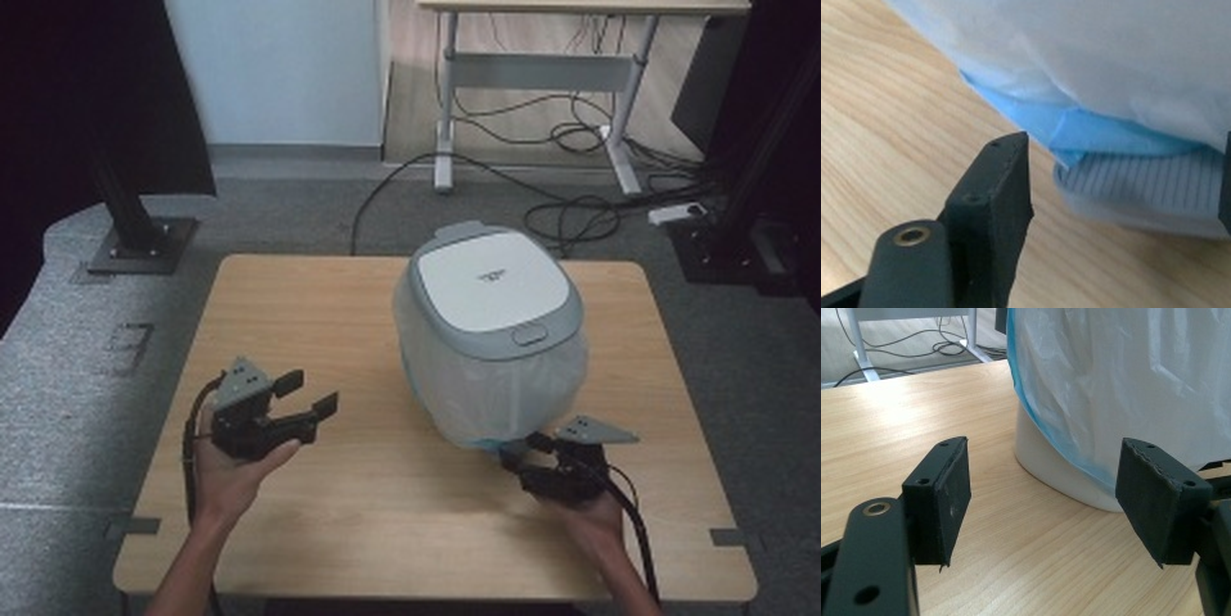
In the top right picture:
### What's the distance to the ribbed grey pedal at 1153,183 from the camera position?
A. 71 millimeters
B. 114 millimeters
B.

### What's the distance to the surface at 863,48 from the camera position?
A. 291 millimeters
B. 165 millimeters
A.

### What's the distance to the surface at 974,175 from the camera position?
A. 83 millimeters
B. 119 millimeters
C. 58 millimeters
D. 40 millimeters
A.

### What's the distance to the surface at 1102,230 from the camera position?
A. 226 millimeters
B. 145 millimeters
B.

